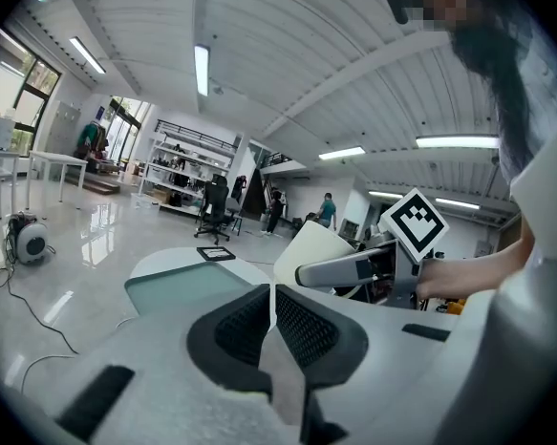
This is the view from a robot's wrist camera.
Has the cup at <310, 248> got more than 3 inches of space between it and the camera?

yep

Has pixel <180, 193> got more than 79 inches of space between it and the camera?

yep

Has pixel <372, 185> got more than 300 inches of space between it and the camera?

nope

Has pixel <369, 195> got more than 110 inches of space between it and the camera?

yep

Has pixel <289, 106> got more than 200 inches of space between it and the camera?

nope

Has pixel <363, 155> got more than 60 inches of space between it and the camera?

yep

